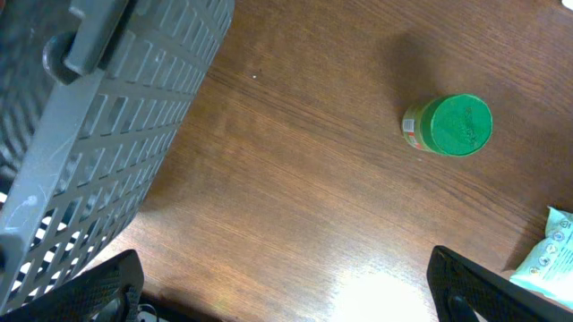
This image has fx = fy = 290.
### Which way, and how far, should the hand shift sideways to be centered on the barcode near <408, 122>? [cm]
15.0 cm right

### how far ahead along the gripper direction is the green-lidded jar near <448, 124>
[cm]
22.0 cm

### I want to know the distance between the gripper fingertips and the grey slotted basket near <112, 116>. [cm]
15.2 cm

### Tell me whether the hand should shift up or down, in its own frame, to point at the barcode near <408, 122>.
down

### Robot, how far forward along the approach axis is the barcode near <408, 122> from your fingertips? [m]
0.276 m

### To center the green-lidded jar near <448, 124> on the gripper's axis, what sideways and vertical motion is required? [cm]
16.9 cm right and 2.6 cm down

